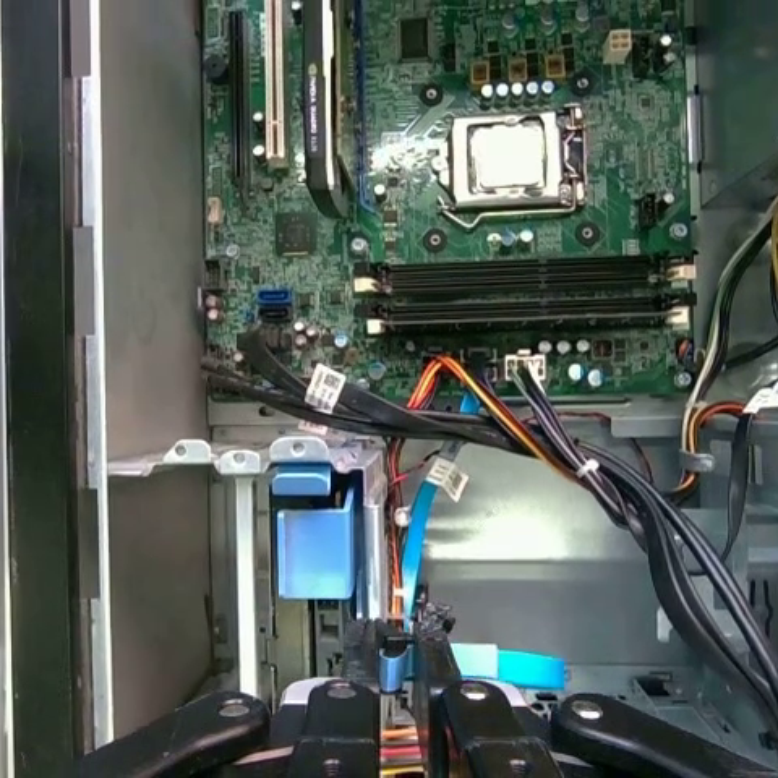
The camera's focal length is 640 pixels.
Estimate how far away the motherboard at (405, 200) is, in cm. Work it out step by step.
Actual size ≈ 24.3 cm
Edge pixels: (206, 200), (689, 200)
Apparent size = 689 - 206 = 483 px
Distance from the camera = focal length × actual size / apparent size = 640 × 24.3 / 483 = 32.2 cm
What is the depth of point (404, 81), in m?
0.327
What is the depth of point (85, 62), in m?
0.186
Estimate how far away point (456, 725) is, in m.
0.103
